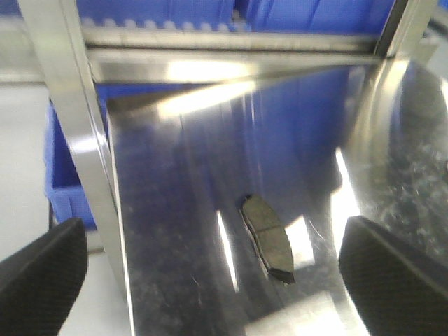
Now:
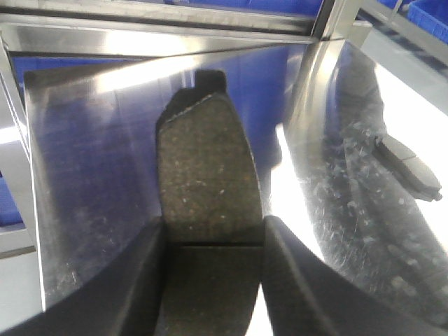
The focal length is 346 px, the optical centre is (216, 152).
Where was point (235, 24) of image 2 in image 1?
[297, 47]
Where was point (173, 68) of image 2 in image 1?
[234, 93]
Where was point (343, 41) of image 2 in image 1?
[408, 59]
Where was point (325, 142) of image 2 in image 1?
[392, 166]
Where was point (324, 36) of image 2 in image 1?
[389, 53]
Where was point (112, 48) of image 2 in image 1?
[182, 76]
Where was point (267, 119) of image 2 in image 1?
[326, 142]
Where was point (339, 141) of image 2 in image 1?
[406, 164]
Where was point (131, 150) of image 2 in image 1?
[200, 171]
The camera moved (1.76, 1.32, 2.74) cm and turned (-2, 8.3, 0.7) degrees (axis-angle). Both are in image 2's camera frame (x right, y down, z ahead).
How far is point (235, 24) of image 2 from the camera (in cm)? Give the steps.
In image 1: (297, 47)
Lens distortion: small
Without the rotation = (297, 47) rotated by (2, -8.3, -0.7) degrees = (245, 36)
Parallax in y = 36 − 24 = 12 px
Pixels from centre = 36 − 152 = -116 px
Depth = (focal length × move down − pixels from centre × move ahead) / parallax = (346 × 1.32 − (-116) × 2.74) / 12 = (456.72 − (-317.84)) / 12 = 774.56 / 12 = 64.5 cm
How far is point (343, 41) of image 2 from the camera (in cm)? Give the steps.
In image 1: (408, 59)
Lens distortion: small
Without the rotation = (408, 59) rotated by (2, -8.3, -0.7) degrees = (347, 51)
Parallax in y = 51 − 41 = 10 px
Pixels from centre = 51 − 152 = -101 px
Depth = (focal length × move down − pixels from centre × move ahead) / parallax = (346 × 1.32 − (-101) × 2.74) / 10 = (456.72 − (-276.74)) / 10 = 733.46 / 10 = 73.3 cm
